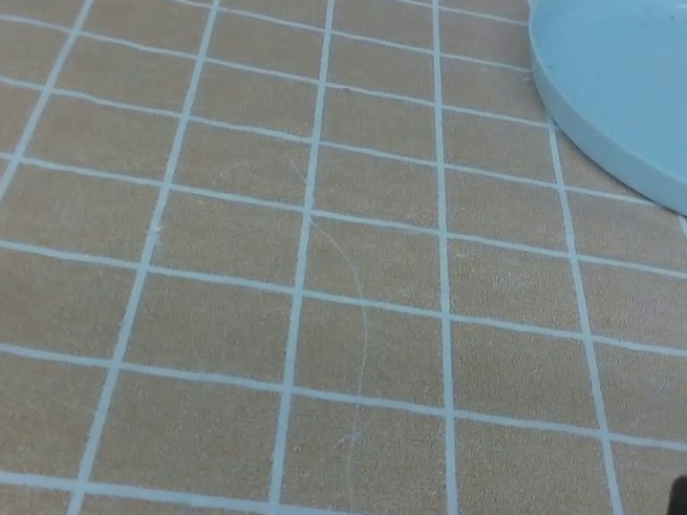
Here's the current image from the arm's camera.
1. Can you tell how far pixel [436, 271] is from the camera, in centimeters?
31.6
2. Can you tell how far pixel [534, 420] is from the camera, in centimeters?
27.6
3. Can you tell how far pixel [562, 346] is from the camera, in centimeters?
30.0
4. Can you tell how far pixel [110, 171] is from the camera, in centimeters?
31.8
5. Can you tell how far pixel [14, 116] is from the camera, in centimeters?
32.9
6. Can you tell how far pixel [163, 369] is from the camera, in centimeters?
26.2
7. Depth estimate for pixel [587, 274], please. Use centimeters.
32.9
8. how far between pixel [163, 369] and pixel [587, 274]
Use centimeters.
15.3
